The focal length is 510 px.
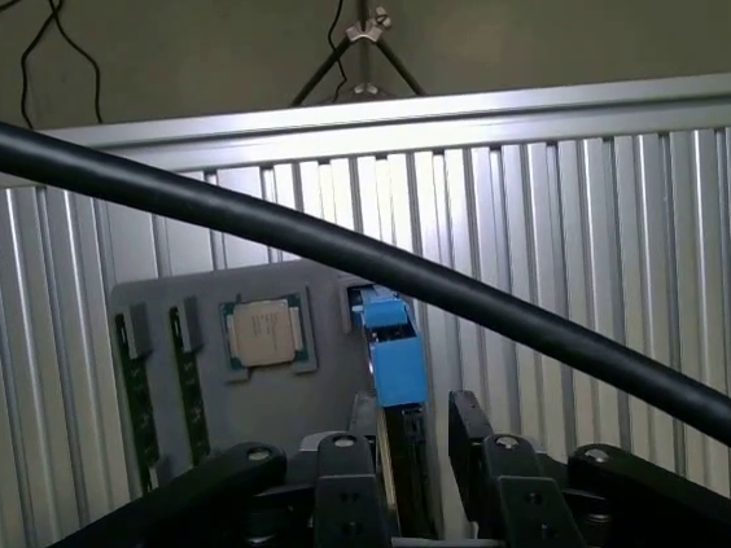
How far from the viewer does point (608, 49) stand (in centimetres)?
120.5

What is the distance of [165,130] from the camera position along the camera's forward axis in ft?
1.154

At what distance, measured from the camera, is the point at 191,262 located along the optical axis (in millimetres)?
358

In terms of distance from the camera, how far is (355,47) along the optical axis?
3.405 ft

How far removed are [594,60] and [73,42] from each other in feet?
4.021

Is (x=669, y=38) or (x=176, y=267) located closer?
(x=176, y=267)

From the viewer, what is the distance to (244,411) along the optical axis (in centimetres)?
35.5

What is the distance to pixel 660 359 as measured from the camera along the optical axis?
361 mm

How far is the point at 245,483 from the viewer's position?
0.316ft

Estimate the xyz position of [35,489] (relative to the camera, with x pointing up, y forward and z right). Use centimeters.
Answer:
(-15.5, 36.8, -23.8)

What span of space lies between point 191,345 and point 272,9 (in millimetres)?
1086

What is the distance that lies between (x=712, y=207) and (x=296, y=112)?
304 mm

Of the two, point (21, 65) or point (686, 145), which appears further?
point (21, 65)

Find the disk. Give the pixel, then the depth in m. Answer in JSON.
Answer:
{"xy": [392, 349], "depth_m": 0.197}

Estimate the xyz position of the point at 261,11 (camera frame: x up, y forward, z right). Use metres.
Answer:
(0.613, 1.185, -0.243)

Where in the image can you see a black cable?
(351, 250)

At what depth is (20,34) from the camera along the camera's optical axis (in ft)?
3.871

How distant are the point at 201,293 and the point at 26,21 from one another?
4.012 feet
